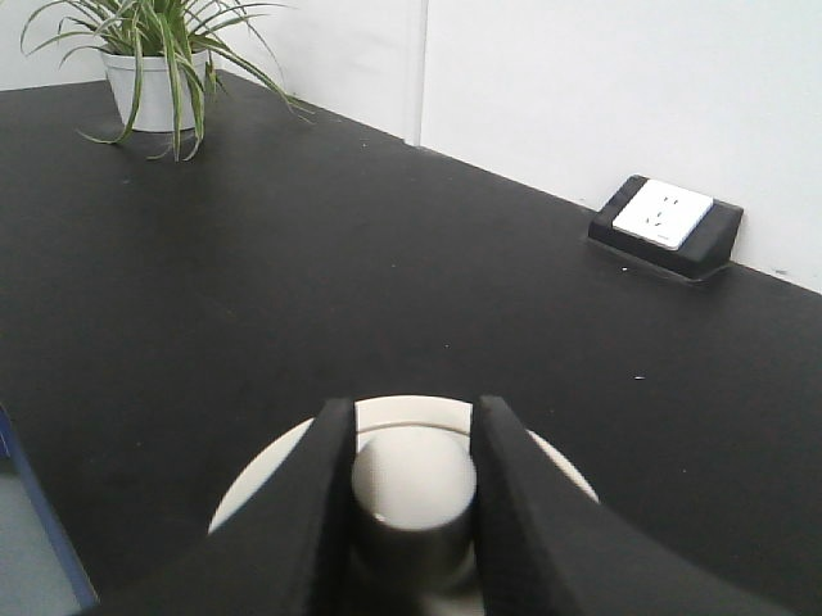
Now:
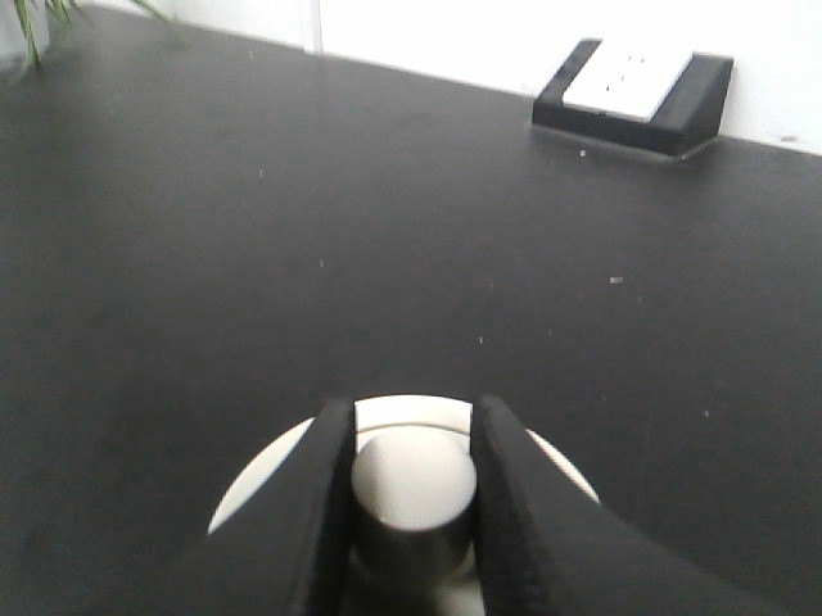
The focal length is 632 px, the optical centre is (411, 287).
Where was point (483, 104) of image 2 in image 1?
[550, 213]
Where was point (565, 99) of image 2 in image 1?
[615, 224]
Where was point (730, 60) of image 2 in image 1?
[741, 210]
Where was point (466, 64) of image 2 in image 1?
[538, 175]
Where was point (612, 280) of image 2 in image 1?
[637, 376]
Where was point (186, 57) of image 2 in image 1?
[312, 141]
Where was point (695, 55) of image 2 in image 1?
[715, 203]
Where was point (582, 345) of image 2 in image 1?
[615, 419]
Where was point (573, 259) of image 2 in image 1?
[613, 357]
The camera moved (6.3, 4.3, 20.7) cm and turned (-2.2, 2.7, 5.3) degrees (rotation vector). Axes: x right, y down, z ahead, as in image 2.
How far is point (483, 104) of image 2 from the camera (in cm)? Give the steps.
In image 1: (550, 213)
Lens distortion: small
Without the rotation = (550, 213) rotated by (2.2, -2.7, -5.3) degrees = (511, 178)
Parallax in y = 178 − 104 = 74 px
Pixels from centre = 178 − 287 = -109 px
Depth = (focal length × move down − pixels from centre × move ahead) / parallax = (632 × 4.3 − (-109) × 20.7) / 74 = (2717.6 − (-2256.3)) / 74 = 4973.9 / 74 = 67.2 cm
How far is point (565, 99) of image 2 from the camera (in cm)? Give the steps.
In image 1: (615, 224)
Lens distortion: small
Without the rotation = (615, 224) rotated by (2.2, -2.7, -5.3) degrees = (576, 183)
Parallax in y = 183 − 99 = 84 px
Pixels from centre = 183 − 287 = -104 px
Depth = (focal length × move down − pixels from centre × move ahead) / parallax = (632 × 4.3 − (-104) × 20.7) / 84 = (2717.6 − (-2152.8)) / 84 = 4870.4 / 84 = 58.0 cm
